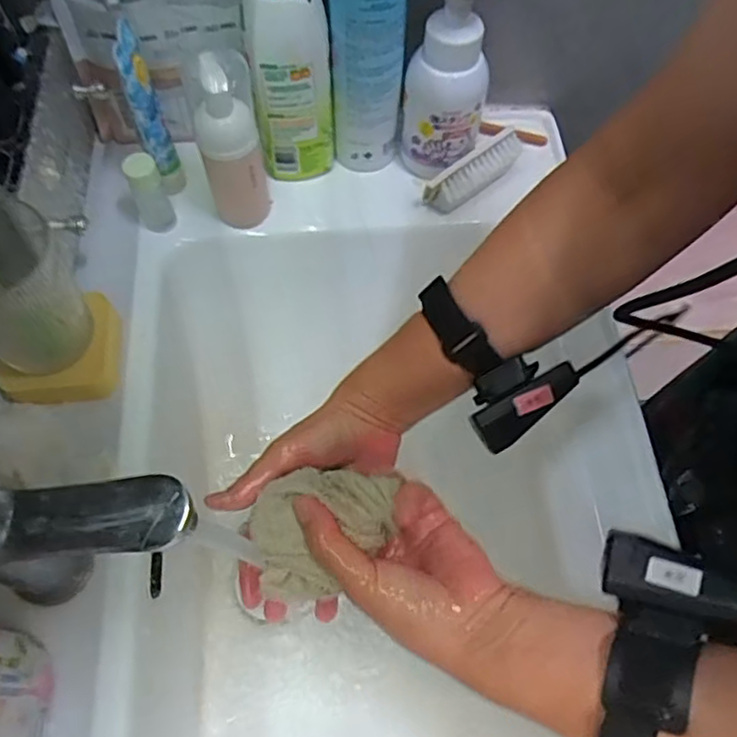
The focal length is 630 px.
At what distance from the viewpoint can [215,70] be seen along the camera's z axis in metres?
0.444

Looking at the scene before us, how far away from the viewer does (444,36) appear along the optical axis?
48.9cm

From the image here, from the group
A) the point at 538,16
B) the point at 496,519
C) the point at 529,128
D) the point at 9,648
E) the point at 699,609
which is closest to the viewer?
the point at 699,609

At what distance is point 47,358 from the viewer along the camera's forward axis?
0.455 m

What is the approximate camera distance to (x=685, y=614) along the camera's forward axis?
29.9 cm

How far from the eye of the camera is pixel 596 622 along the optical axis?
1.032 ft

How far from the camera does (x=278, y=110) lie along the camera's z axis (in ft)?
1.695

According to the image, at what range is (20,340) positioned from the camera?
43.1 centimetres

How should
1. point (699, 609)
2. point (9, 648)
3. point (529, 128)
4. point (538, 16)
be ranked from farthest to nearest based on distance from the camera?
1. point (529, 128)
2. point (538, 16)
3. point (9, 648)
4. point (699, 609)

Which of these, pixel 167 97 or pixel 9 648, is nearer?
pixel 9 648

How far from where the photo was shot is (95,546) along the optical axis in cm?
30.4

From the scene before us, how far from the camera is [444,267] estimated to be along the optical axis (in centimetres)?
59.8

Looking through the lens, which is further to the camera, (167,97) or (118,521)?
(167,97)

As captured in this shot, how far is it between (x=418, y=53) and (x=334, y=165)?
11.9 centimetres

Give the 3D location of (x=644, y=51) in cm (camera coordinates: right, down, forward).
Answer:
(24.1, -27.6, 57.4)

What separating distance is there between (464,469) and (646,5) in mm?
412

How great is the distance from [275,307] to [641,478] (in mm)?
339

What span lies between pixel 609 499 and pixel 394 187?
0.328m

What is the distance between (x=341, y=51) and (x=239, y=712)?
1.734 ft

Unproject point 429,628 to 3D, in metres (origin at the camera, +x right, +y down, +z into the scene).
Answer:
(0.032, 0.138, 0.329)

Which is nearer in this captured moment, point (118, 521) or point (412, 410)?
point (118, 521)

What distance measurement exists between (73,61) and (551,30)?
403 mm

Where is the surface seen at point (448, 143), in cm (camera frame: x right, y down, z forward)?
(6.7, -18.9, 54.8)
